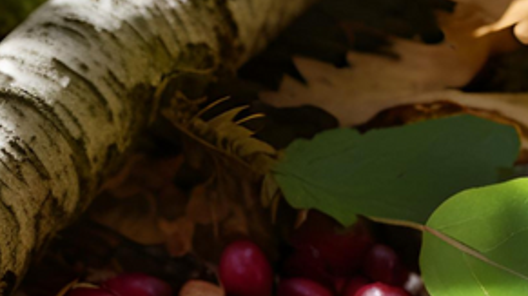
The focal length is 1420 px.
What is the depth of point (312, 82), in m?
0.284
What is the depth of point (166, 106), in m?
0.265
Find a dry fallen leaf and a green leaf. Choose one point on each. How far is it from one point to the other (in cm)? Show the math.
Dry fallen leaf: at (391, 73), depth ~ 28.5 cm
Green leaf: at (396, 167), depth ~ 24.8 cm
Offset across the image ~ 2.4 cm
Depth offset = 28.5 - 24.8 = 3.7 cm
Distance = sqrt(offset across the image**2 + depth offset**2) = sqrt(2.4**2 + 3.7**2) = 4.4 cm
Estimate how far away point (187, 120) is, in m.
0.263
